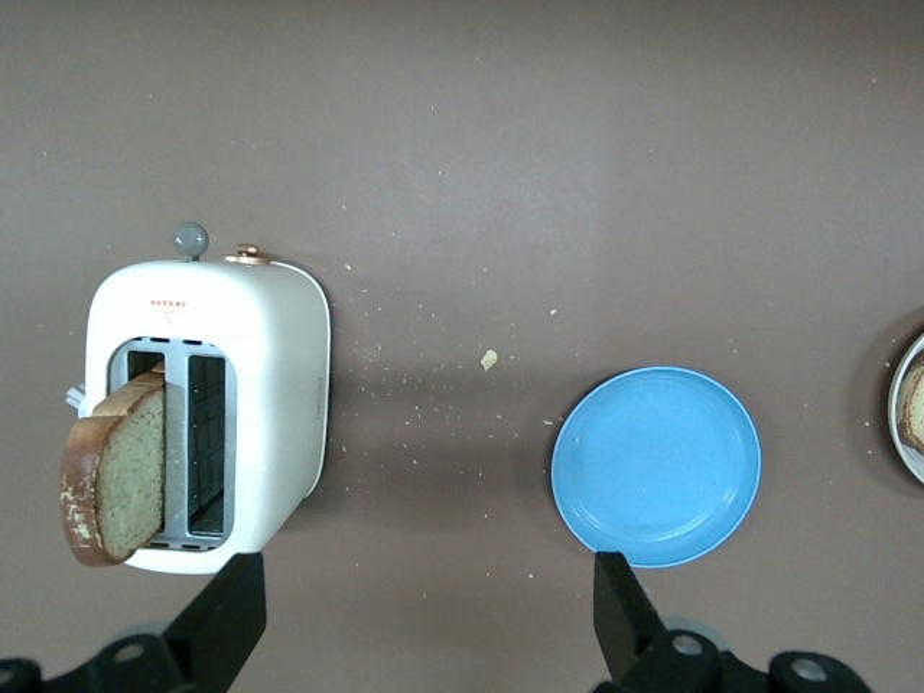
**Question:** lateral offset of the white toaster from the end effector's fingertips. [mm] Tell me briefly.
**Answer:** Around 155 millimetres to the left.

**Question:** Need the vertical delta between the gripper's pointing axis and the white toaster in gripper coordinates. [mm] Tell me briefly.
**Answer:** Estimate: 47 millimetres up.

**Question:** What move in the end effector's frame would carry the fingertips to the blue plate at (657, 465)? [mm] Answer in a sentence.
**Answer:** Go 195 millimetres to the right, 80 millimetres down and 372 millimetres forward.

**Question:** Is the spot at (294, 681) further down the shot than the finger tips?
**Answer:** Yes.

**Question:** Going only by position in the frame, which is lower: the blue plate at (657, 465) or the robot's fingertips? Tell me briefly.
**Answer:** The robot's fingertips are lower in the frame.

